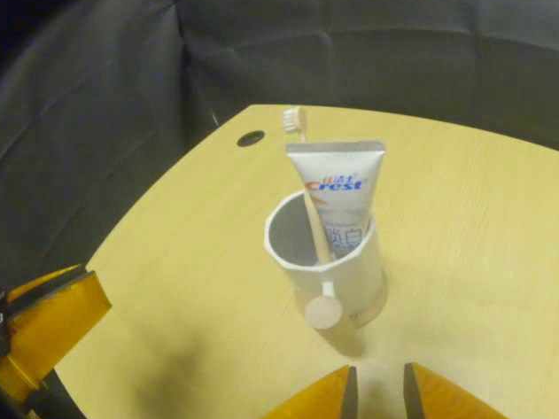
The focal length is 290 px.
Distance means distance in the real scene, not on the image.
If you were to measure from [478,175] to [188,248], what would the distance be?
0.418m

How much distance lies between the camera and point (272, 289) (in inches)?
11.78

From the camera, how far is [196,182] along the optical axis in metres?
0.529

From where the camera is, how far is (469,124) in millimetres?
422

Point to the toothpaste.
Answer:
[338,191]

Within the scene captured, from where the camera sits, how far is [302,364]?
22.3 cm

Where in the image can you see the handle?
(322, 311)

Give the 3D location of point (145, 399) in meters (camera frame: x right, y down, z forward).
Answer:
(-0.185, 0.229, 0.249)

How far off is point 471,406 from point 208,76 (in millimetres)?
1006

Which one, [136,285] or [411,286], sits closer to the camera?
[411,286]

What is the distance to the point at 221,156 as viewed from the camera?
0.569 metres

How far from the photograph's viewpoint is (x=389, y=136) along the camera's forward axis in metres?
0.465

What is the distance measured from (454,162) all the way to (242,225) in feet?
1.038

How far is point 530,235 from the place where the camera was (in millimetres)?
229

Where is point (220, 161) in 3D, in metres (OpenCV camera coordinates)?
(-0.118, -0.106, 0.554)

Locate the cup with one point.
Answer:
[333, 270]

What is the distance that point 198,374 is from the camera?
25.3 centimetres

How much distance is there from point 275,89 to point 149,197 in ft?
1.358

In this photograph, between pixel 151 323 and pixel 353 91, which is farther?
pixel 353 91

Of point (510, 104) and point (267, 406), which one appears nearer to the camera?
point (267, 406)
